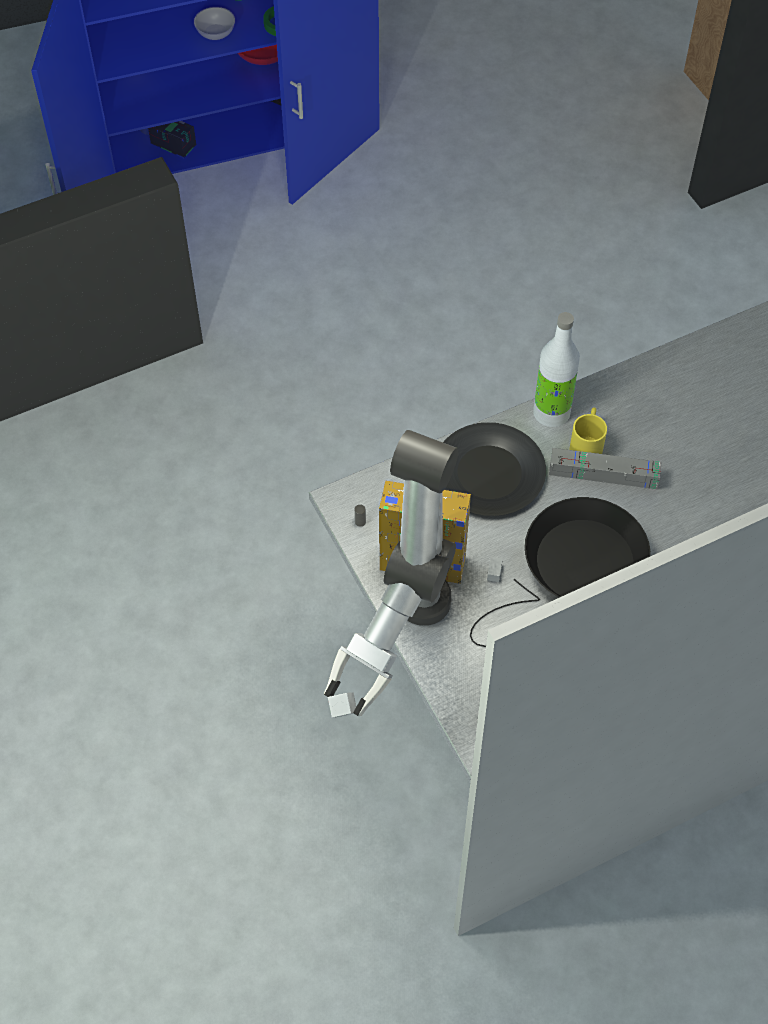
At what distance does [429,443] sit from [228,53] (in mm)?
2245

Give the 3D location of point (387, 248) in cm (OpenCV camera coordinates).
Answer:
(1.0, -75.7, 453.5)

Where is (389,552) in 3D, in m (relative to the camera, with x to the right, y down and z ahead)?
(0.010, 0.076, 2.969)

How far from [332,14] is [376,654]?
2245 millimetres

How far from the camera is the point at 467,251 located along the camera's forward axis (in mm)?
4528

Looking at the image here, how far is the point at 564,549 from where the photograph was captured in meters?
3.053

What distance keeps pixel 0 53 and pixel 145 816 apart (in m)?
2.615

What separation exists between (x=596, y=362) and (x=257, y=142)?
1267 mm

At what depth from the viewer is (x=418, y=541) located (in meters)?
2.581

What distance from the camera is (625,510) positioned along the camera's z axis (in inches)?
120.15

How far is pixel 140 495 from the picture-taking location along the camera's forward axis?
13.409ft

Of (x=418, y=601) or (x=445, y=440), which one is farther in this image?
(x=445, y=440)

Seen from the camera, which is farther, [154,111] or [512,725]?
[154,111]

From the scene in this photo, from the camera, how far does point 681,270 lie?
14.727 ft

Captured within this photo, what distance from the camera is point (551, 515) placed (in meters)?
3.065

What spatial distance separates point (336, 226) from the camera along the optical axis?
4.580 m

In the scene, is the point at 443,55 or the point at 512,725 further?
the point at 443,55
